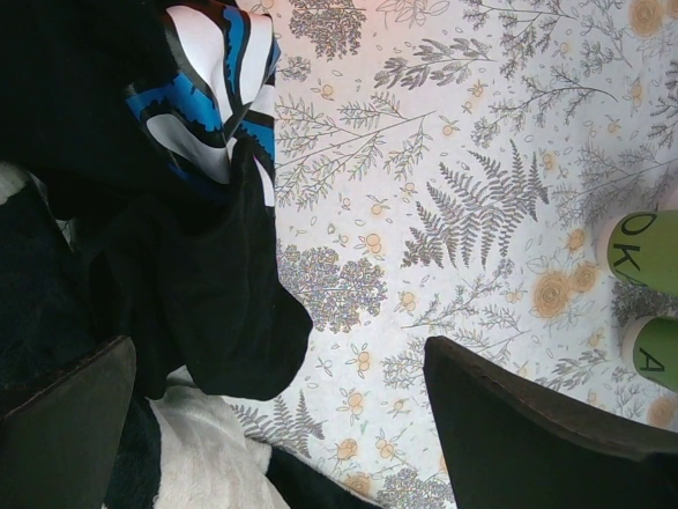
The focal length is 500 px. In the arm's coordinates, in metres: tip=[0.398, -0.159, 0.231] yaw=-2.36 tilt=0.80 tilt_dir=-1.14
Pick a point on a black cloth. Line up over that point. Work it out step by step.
Black cloth: at (39, 64)
Spot straight below the gripper: (215, 289)
Offset right in the image ≈ -0.076 m
Offset up in the image ≈ 0.105 m
Image right, in the arm's axes = (cos(yaw), sin(yaw)) = (cos(-2.36), sin(-2.36)) = (-0.710, -0.704)
Image up, in the arm's axes = (-sin(yaw), cos(yaw)) = (0.704, -0.710)
Move = offset right * image right + offset up * image up = -0.076 * (-0.710, -0.704) + 0.105 * (0.704, -0.710) = (0.128, -0.021) m
Target = tip + move = (0.398, -0.159) + (0.128, -0.021) = (0.526, -0.180) m
Distance to move = sqrt(0.128^2 + (-0.021)^2) = 0.130 m
Lined up before the move (within 0.02 m)? 0.130 >= 0.02, so no
